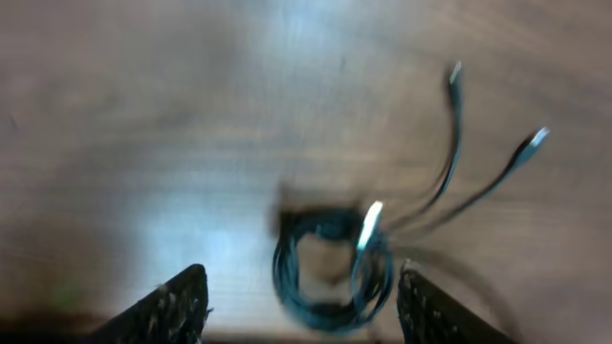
[request] I need to know which of the point at column 536, row 124 and the point at column 95, row 168 is farther from the camera.
[reply] point at column 536, row 124
[request] Please tell me the depth of the point at column 396, row 62 as seen from the camera. Measure in cm.
[reply] 24
[request] How far is the point at column 397, row 265 beyond the point at column 439, row 75 as seen from the camera (cm)?
[reply] 6
[request] At what distance from the camera does the point at column 174, row 72 appear (cm)?
[reply] 21
[request] Estimate depth: the point at column 310, row 202. Measure in cm.
[reply] 26
